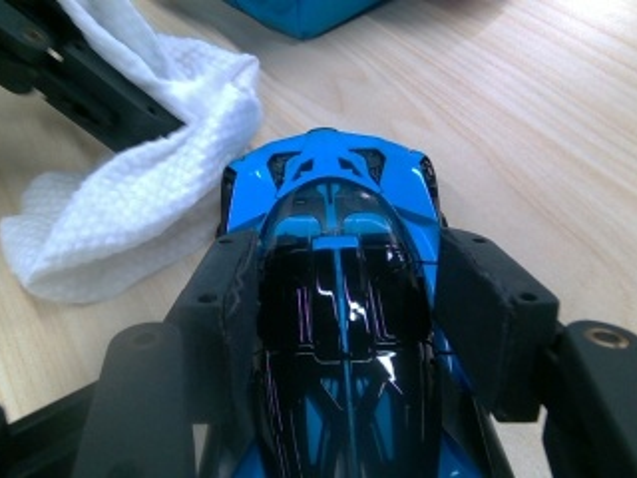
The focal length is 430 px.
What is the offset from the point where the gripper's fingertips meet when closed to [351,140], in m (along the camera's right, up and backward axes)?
(0.004, 0.040, -0.034)

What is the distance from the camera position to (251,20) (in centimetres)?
22.9

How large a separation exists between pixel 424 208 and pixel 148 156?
0.278 ft

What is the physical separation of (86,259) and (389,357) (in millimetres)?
95

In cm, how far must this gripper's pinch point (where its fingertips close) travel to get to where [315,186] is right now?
2.4

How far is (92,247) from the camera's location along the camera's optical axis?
0.401ft

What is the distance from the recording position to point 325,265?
0.09 metres

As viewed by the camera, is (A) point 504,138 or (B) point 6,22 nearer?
(B) point 6,22

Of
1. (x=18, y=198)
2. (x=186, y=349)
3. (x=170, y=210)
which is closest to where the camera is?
(x=186, y=349)

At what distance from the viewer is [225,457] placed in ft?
0.25

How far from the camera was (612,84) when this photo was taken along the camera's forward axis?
18.9cm

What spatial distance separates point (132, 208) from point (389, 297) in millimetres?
82

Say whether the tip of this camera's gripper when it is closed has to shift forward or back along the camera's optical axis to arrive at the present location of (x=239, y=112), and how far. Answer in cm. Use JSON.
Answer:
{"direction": "forward", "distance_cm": 2.8}

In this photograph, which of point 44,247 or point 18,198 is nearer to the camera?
point 44,247

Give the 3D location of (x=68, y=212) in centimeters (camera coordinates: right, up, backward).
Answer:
(-7.3, 0.8, -12.4)

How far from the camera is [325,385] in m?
0.08

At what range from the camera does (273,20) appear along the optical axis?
0.704 ft

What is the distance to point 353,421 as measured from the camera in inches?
2.95

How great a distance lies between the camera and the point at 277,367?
8.1 centimetres

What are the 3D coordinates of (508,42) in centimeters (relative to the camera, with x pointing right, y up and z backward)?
(9.1, 9.5, -20.9)

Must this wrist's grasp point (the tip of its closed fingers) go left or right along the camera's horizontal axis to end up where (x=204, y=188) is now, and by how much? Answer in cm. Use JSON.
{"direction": "left", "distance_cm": 4.3}

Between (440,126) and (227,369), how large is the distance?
0.14 m

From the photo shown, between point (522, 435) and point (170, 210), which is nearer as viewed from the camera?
point (522, 435)

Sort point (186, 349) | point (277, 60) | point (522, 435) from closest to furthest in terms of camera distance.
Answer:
point (186, 349), point (522, 435), point (277, 60)

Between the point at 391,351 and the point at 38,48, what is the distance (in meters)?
0.13

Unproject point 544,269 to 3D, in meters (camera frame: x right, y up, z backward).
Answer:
(0.073, -0.010, -0.141)

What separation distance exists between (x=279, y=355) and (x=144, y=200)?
0.235 feet
